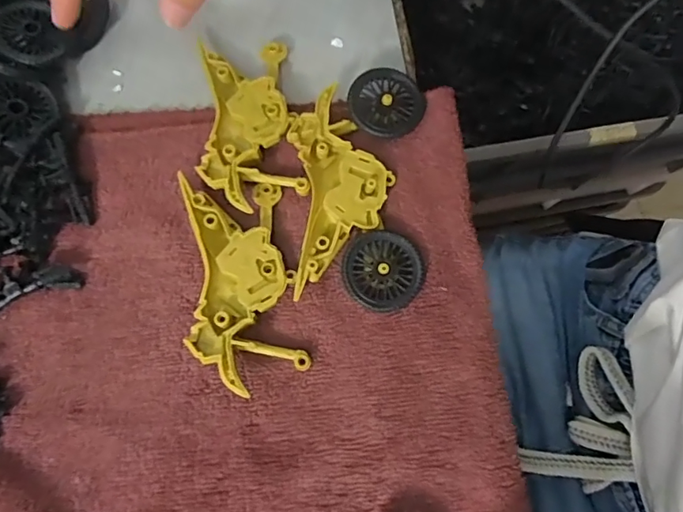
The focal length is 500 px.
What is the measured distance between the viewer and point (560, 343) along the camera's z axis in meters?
0.387

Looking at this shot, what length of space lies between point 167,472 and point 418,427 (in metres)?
0.111

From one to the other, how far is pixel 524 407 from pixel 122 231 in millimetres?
308

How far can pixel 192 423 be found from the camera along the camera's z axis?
22.5 cm

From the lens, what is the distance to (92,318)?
238 mm

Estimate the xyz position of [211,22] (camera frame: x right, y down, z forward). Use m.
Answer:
(-0.074, -0.133, 0.282)

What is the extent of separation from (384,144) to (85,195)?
15.2cm

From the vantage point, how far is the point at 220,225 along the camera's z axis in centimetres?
23.8

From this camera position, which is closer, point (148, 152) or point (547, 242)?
point (148, 152)

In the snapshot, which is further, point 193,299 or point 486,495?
point 193,299

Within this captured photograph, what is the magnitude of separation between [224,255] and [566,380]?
0.927 feet

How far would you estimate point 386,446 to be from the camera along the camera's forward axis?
222 millimetres

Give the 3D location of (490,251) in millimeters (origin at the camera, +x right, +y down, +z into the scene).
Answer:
(146, -4, 483)

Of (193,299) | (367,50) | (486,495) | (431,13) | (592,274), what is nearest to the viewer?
(486,495)

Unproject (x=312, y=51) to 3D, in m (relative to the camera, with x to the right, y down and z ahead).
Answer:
(-0.016, -0.114, 0.275)

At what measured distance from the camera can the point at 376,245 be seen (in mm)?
236

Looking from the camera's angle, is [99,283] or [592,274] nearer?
[99,283]

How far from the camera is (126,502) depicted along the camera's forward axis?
8.56 inches

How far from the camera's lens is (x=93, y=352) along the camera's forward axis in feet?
0.766

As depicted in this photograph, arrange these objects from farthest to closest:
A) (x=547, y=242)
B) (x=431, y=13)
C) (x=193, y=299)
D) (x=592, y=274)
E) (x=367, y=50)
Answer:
(x=431, y=13) → (x=547, y=242) → (x=592, y=274) → (x=367, y=50) → (x=193, y=299)

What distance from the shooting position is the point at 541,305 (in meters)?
0.403

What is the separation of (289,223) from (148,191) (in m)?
0.074

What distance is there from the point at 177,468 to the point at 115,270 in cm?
9.6
